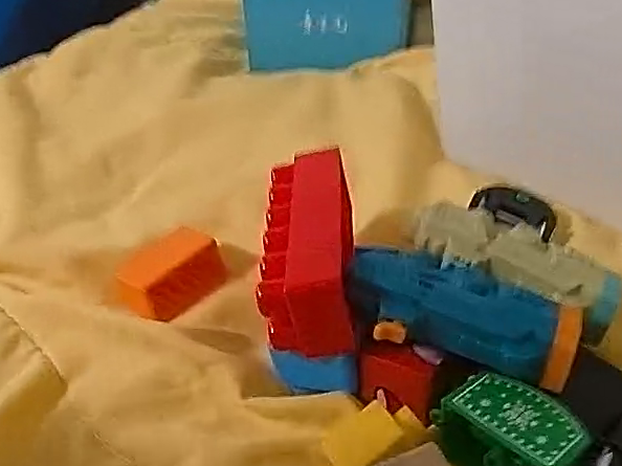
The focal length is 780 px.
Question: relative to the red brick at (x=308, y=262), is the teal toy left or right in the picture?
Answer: Right.

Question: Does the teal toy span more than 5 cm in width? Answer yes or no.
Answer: No.

